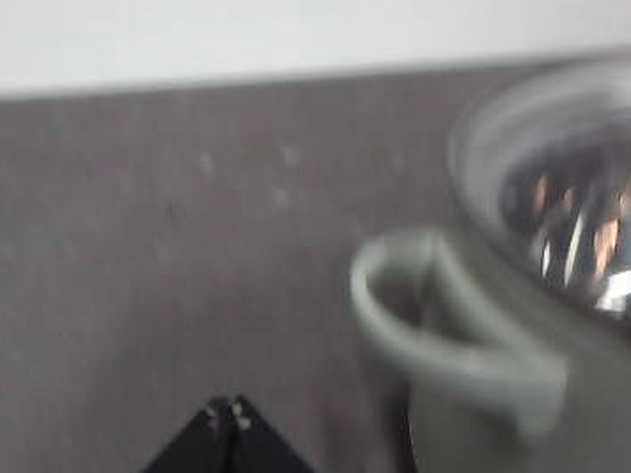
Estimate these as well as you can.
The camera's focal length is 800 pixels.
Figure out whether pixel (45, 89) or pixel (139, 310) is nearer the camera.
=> Pixel (139, 310).
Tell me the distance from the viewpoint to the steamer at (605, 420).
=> Around 19.8 cm.
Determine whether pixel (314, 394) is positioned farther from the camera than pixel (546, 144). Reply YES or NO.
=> YES.
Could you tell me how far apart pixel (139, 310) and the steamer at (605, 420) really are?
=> Around 29.4 cm.
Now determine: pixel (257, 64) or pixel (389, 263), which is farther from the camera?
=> Pixel (257, 64).
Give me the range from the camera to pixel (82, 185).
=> Around 58.2 cm.
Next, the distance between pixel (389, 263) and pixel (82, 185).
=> Around 38.6 cm.
